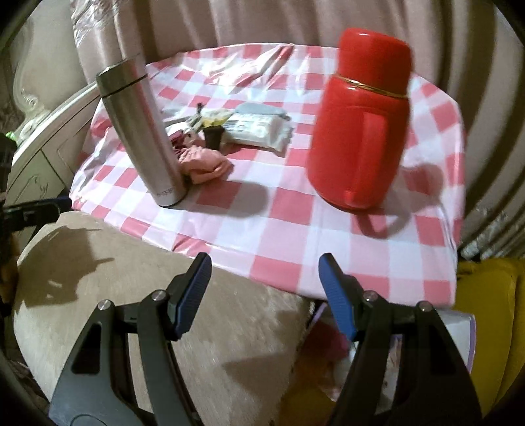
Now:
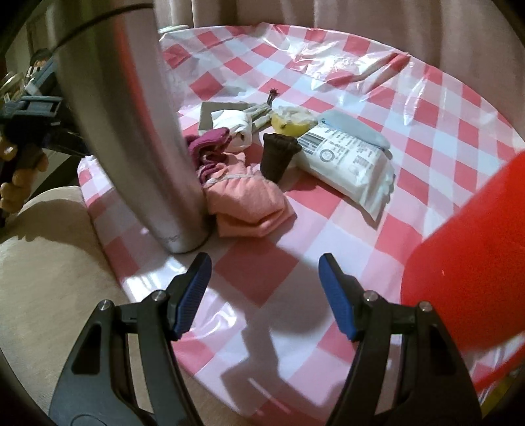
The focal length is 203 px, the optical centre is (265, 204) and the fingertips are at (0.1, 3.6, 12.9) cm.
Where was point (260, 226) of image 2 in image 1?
[215, 170]
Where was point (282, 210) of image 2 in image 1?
[224, 161]
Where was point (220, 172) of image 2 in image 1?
[185, 152]
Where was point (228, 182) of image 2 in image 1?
[191, 154]
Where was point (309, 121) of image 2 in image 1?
[228, 115]
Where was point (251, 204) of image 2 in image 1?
[206, 159]
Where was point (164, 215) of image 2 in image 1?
[163, 174]
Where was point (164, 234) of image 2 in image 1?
[164, 189]
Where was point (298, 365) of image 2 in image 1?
[262, 230]
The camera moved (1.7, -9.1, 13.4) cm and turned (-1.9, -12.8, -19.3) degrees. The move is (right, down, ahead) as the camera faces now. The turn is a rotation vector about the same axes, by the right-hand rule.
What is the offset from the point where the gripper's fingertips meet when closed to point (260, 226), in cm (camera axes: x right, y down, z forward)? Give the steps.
Same point in image 1: (215, 170)
Lens distortion: small
With the camera's turn undone = (215, 170) rotated by (1.9, 12.8, 19.3) degrees = (275, 157)
Disparity in y = 157 - 226 = -69 px
Pixels from centre = 157 - 204 = -47 px
Depth = (focal length * move down - pixels from centre * move ahead) / disparity = (203 * (-9.1) - (-47) * 13.4) / (-69) = (-1847.3 - (-629.8)) / (-69) = -1217.5 / (-69) = 17.6 cm
Right of the camera = (x - centre x) * depth / focal length = (260 - 265) * 17.6 / 203 = -0.4 cm
Down from the camera = (y - centre y) * depth / focal length = (226 - 204) * 17.6 / 203 = 1.9 cm
Offset = (right, down, depth) - fingertips = (-0.4, 1.9, 17.6) - (0.1, 3.6, 12.9) = (-0.5, -1.7, 4.7) cm
Would closing now pinch that exact spot? no
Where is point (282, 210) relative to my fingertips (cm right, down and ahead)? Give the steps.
Same point in image 1: (224, 161)
Lens distortion: small
With the camera's turn undone = (224, 161) rotated by (1.9, 12.8, 19.3) degrees = (286, 151)
Disparity in y = 151 - 210 = -59 px
Pixels from centre = 151 - 204 = -53 px
Depth = (focal length * move down - pixels from centre * move ahead) / disparity = (203 * (-9.1) - (-53) * 13.4) / (-59) = (-1847.3 - (-710.2)) / (-59) = -1137.1 / (-59) = 19.3 cm
Right of the camera = (x - centre x) * depth / focal length = (282 - 265) * 19.3 / 203 = 1.6 cm
Down from the camera = (y - centre y) * depth / focal length = (210 - 204) * 19.3 / 203 = 0.6 cm
Offset = (right, down, depth) - fingertips = (1.6, 0.6, 19.3) - (0.1, 3.6, 12.9) = (1.5, -3.0, 6.4) cm
Would closing now pinch that exact spot? no
